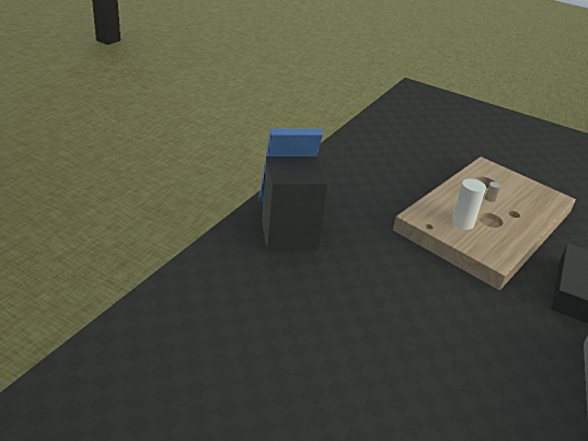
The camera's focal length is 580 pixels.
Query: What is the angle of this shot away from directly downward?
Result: 53 degrees
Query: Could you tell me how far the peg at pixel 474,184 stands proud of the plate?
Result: 5 centimetres
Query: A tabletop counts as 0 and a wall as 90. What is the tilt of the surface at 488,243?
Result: 0 degrees
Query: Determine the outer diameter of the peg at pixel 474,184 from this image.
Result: 2 centimetres
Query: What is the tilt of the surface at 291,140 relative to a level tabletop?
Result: 67 degrees
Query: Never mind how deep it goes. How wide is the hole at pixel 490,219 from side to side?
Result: 3 centimetres
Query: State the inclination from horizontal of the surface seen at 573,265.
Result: 0 degrees
